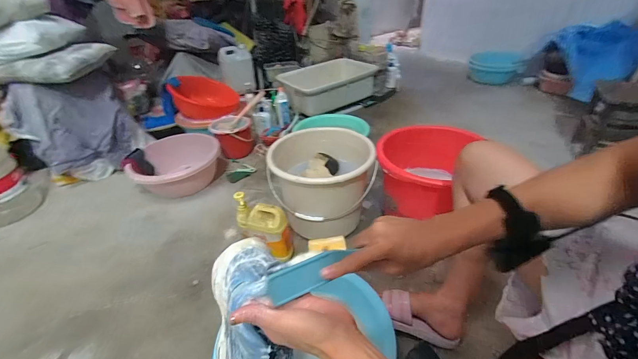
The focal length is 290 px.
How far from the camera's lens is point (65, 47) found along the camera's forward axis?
4.044 ft

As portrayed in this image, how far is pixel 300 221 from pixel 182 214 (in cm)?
56.2

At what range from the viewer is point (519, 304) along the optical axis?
1.706ft

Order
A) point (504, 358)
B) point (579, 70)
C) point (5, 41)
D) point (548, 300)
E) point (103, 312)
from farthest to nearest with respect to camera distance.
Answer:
1. point (579, 70)
2. point (5, 41)
3. point (103, 312)
4. point (504, 358)
5. point (548, 300)

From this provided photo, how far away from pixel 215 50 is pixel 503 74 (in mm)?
1930

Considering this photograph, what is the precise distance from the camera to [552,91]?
66.85 inches

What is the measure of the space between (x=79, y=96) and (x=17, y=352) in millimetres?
1019

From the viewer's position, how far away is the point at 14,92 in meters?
1.191

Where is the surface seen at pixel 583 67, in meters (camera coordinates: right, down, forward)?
(1.552, -0.656, 1.656)

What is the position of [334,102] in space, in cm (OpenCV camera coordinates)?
(10.2, -49.5, 182.8)

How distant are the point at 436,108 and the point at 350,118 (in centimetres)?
74.6

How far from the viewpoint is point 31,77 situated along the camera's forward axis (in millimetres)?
1119

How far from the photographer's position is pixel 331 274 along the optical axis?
35.0cm

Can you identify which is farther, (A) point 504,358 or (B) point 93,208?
(B) point 93,208

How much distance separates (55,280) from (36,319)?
0.109 metres

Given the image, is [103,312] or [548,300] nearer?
[548,300]

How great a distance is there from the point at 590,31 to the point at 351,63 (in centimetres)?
138.6

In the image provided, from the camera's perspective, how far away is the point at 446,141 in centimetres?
97.0

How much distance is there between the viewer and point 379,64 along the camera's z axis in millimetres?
1904

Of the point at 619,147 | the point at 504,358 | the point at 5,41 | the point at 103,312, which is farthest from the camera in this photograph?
the point at 5,41

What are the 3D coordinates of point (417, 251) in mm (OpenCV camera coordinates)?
(116, 85, 336)

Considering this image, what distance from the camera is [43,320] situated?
787mm
